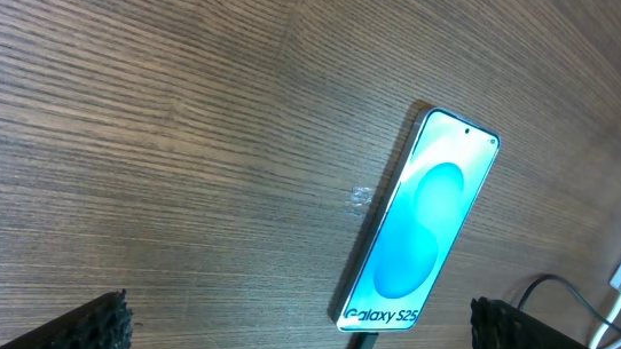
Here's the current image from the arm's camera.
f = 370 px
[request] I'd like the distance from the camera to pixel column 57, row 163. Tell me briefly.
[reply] Roughly 13.5 cm.
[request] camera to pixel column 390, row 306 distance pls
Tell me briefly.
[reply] Around 23.9 cm.
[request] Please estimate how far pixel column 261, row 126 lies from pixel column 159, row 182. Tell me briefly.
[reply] Around 5.0 cm.
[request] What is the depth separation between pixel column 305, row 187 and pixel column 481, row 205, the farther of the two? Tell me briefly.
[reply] Approximately 7.4 cm.
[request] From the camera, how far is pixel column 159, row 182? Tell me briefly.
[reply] I'd estimate 15.5 cm.
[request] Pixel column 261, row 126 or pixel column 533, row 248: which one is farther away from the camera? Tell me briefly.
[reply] Pixel column 533, row 248 is the more distant one.
